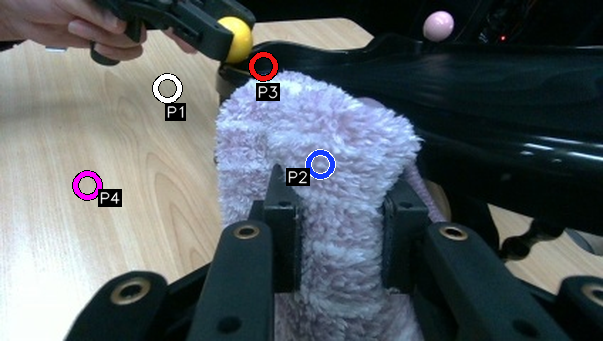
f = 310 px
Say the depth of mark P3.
25.7 cm.
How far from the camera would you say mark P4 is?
26.9 cm.
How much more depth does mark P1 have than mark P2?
29.2 cm.
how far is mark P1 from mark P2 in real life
35.2 cm.
